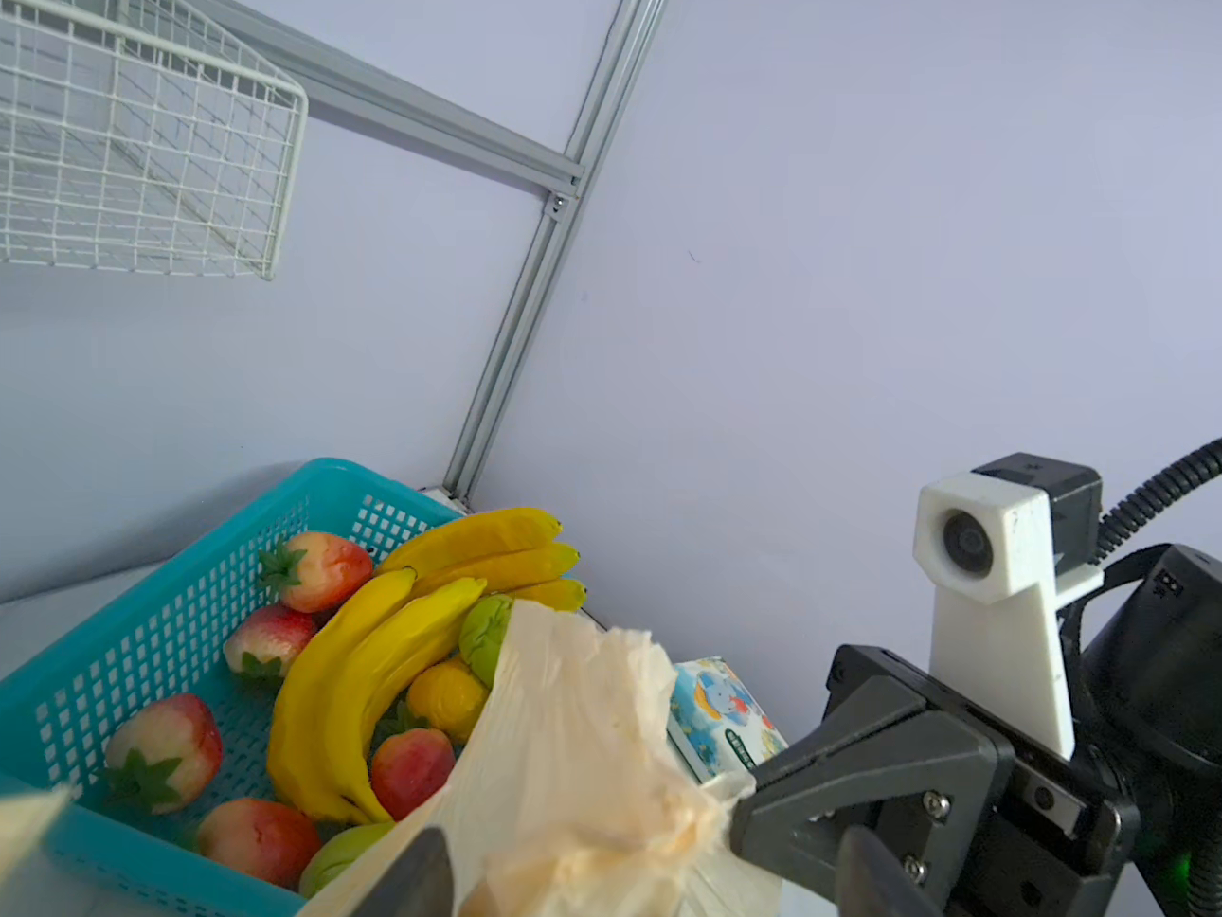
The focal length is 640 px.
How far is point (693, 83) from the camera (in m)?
0.643
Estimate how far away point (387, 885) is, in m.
0.079
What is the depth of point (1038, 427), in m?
0.578
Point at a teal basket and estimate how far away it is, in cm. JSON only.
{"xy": [20, 742], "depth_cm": 31.7}
